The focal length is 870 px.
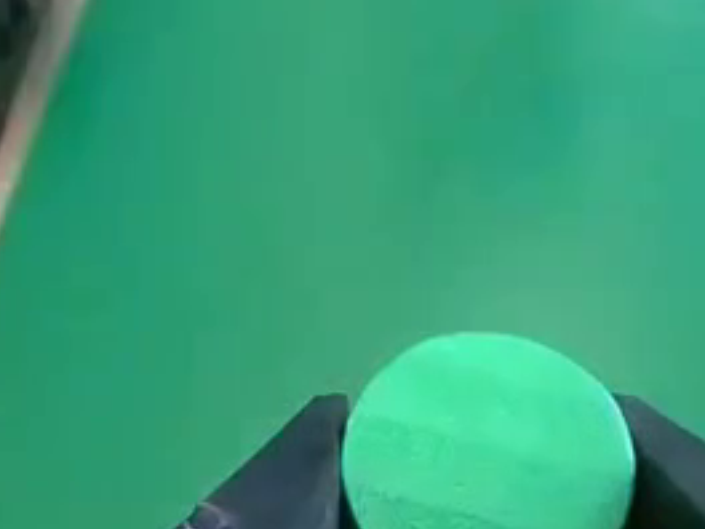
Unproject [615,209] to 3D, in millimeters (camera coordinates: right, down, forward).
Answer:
(81, -17, 265)

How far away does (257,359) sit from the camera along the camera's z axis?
0.894ft

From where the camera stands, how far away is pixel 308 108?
0.30 m

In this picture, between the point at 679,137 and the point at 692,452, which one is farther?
the point at 679,137

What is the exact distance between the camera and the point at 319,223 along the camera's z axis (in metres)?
0.29

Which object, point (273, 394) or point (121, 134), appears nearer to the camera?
point (273, 394)

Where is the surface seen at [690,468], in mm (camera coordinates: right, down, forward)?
(33, 20, 82)

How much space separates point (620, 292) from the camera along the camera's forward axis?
0.26 m

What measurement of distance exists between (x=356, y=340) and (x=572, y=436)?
176 mm

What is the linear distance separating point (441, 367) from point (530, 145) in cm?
19.4

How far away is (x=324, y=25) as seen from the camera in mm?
317

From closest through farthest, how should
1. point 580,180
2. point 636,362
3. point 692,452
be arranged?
point 692,452 → point 636,362 → point 580,180

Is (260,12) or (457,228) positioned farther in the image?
(260,12)

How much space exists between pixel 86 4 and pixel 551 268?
210mm

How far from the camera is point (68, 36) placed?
0.34 meters

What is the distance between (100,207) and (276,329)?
82 mm

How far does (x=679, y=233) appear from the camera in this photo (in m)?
0.26

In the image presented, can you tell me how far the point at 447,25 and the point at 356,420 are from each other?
23.4 centimetres

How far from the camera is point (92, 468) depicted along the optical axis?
27.1cm

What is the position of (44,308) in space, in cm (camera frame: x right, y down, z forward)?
(-10.3, 1.5, 29.7)

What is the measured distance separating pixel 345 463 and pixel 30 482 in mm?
211

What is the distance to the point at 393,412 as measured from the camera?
9.6cm

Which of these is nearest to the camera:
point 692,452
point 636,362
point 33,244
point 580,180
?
point 692,452
